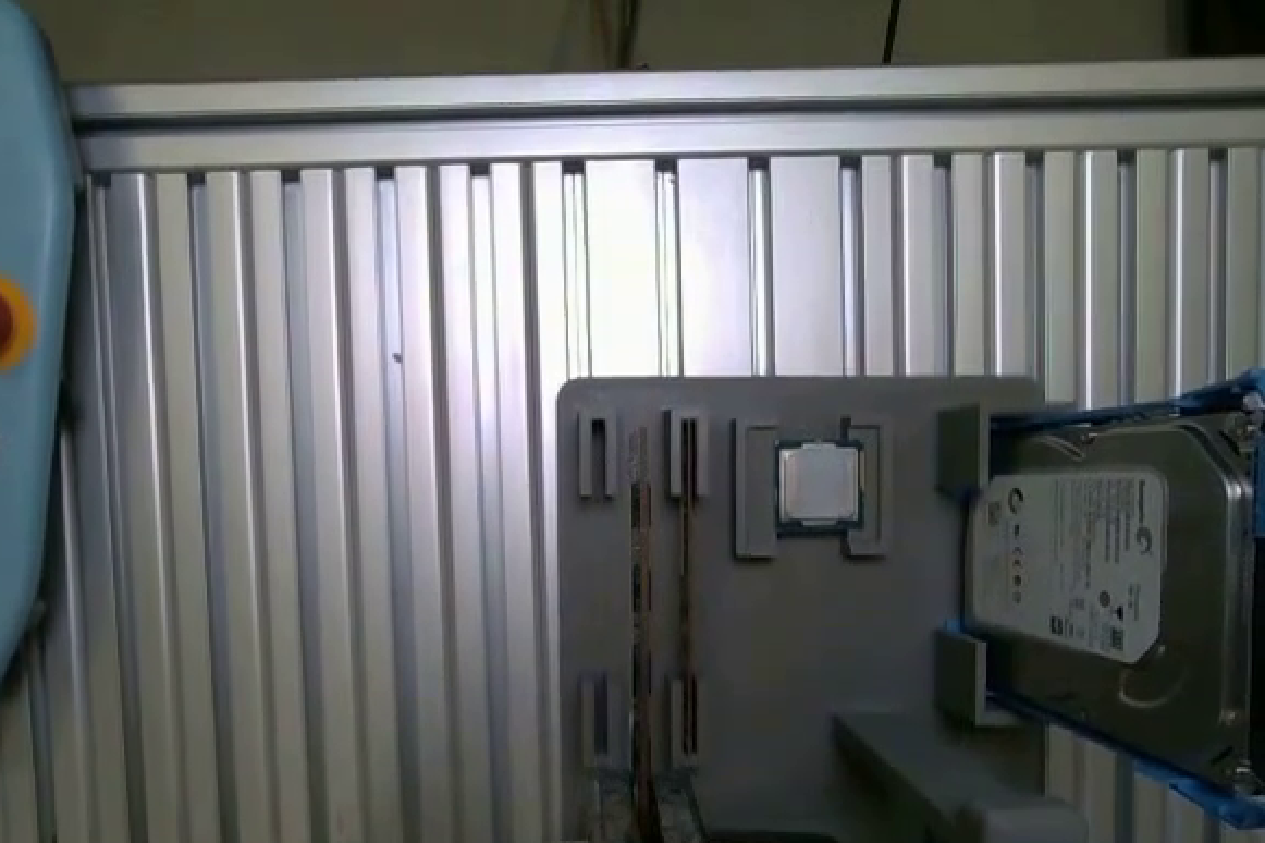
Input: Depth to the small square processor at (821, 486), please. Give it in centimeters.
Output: Estimated at 35.0 centimeters.
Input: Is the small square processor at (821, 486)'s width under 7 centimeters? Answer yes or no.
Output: yes
